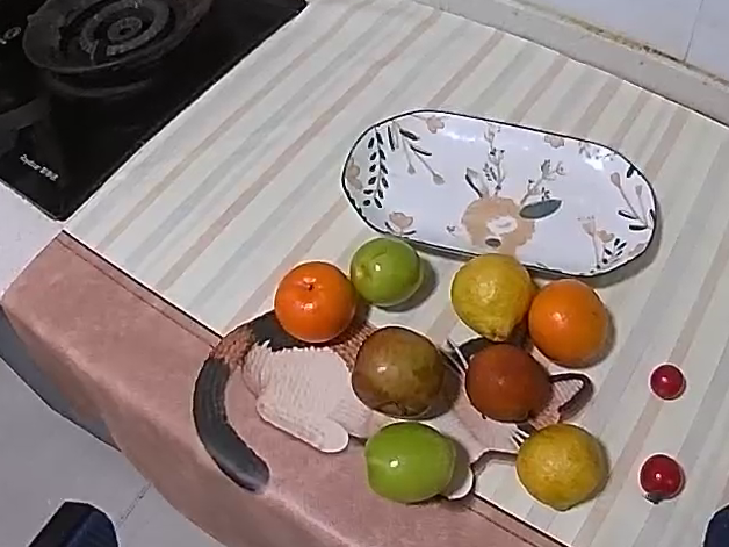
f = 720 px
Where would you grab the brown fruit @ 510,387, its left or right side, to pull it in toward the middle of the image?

Left

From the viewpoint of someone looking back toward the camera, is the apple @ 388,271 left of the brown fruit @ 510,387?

No

